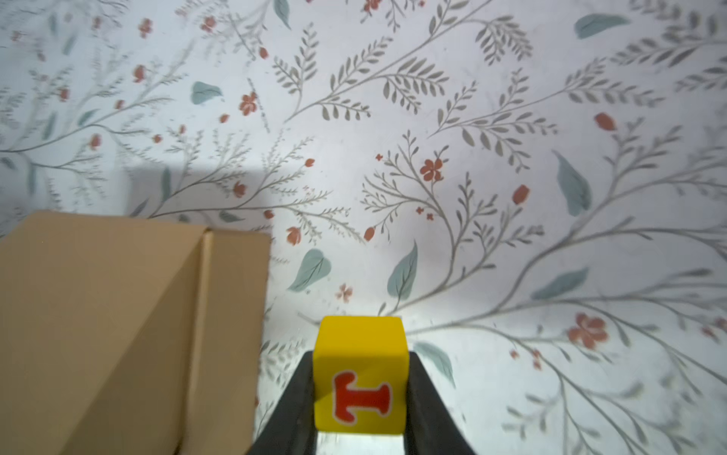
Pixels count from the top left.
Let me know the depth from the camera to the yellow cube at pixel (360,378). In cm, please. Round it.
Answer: 8
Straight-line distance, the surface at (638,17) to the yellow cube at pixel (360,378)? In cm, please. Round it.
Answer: 21
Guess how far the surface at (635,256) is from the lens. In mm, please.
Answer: 122
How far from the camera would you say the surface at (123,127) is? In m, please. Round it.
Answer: 0.23
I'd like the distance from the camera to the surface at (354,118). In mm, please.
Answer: 168
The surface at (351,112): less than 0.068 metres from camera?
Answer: No.
